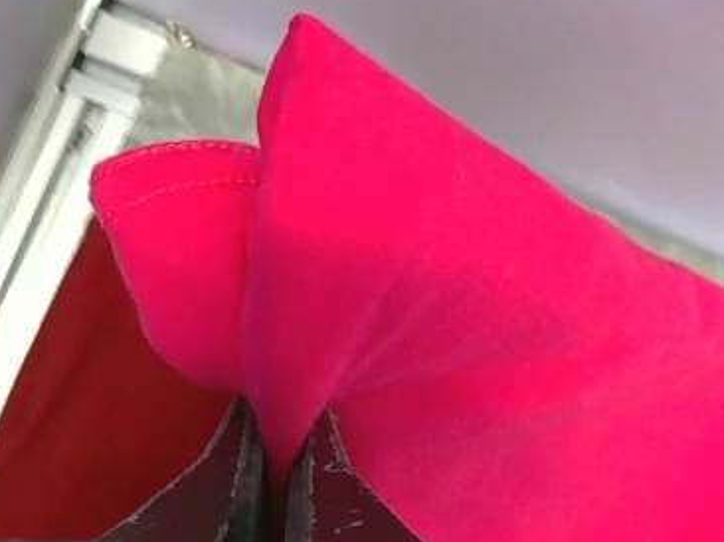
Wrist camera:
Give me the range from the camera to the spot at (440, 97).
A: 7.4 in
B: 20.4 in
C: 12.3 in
C
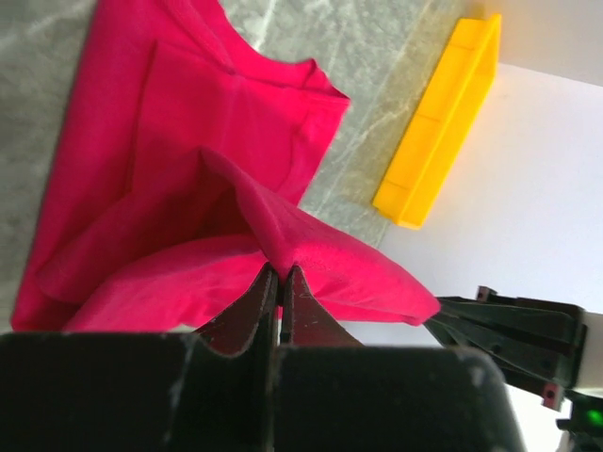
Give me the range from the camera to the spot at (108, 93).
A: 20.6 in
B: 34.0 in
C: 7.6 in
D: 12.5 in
C
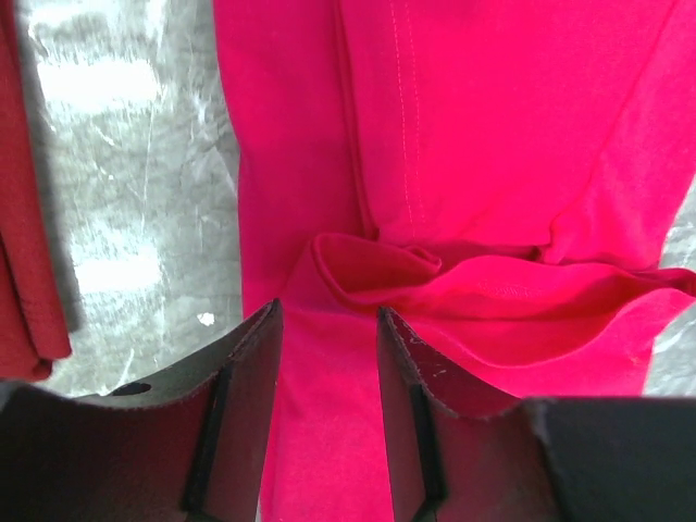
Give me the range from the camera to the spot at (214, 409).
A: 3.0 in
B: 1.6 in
A
